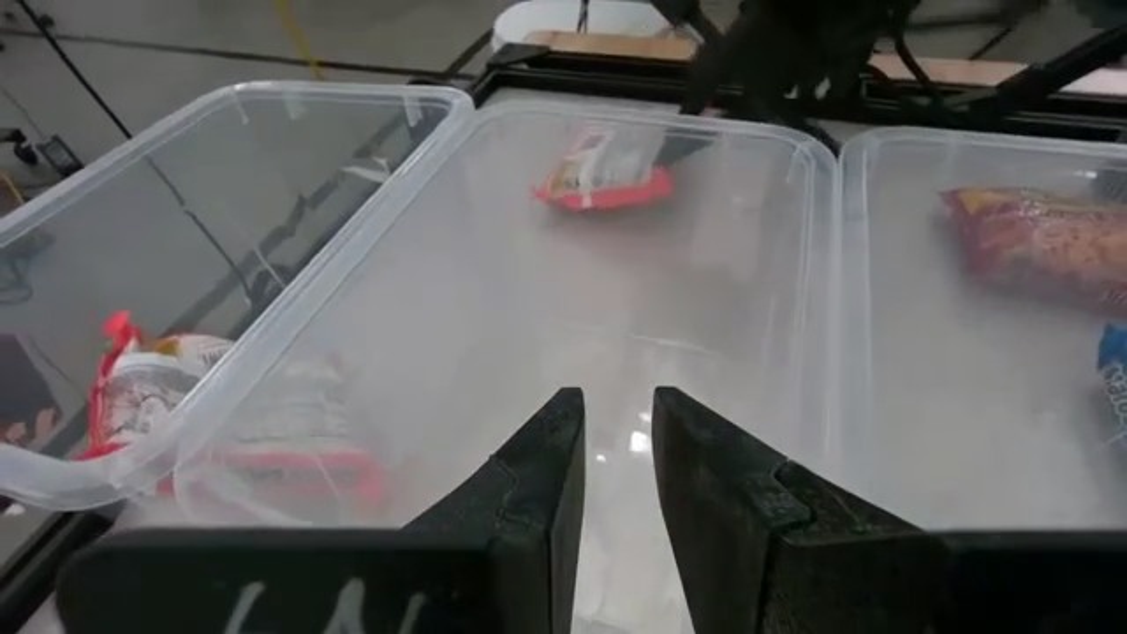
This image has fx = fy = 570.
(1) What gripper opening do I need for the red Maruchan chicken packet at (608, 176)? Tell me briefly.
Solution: The breadth of the red Maruchan chicken packet at (608, 176) is about 6.3 cm.
